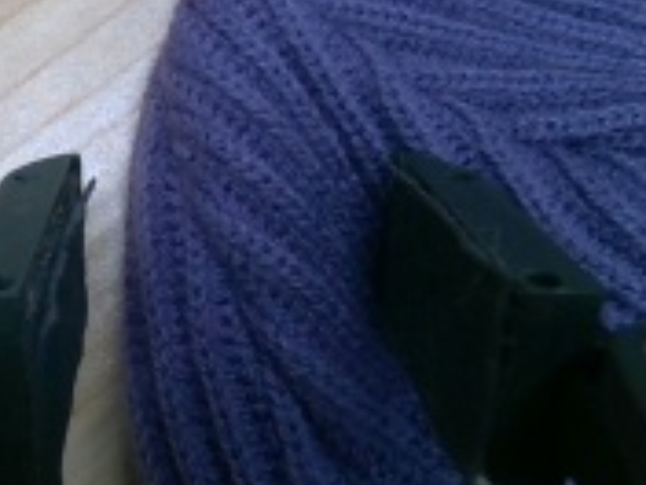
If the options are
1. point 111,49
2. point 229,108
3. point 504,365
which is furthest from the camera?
point 111,49

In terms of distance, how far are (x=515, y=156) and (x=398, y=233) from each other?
0.076 feet

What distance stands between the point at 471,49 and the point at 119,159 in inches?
2.07

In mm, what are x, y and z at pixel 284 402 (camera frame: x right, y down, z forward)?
(-5, 18, 95)

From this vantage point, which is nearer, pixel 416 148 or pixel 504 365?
pixel 504 365

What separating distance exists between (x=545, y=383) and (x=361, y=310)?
0.026m

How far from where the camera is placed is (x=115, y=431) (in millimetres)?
107

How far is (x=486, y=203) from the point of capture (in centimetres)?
8.7

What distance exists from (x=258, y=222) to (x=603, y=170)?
4.6cm

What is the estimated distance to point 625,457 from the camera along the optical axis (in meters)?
0.069

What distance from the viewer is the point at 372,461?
9.5 centimetres

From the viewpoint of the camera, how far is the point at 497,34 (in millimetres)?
114

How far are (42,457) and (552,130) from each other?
2.92 inches

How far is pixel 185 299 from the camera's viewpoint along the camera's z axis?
9.4 centimetres

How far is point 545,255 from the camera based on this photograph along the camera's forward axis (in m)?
0.079

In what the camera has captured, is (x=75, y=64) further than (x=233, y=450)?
Yes

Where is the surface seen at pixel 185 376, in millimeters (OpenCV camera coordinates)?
(-16, 15, 93)

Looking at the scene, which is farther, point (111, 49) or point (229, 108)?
point (111, 49)

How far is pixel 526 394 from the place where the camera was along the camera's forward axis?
0.078m

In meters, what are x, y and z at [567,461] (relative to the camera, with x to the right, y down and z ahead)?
(0.021, 0.019, 0.079)

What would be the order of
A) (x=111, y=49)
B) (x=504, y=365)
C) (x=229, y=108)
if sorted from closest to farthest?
1. (x=504, y=365)
2. (x=229, y=108)
3. (x=111, y=49)

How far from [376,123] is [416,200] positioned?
0.054 feet

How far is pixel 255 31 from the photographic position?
0.103 metres
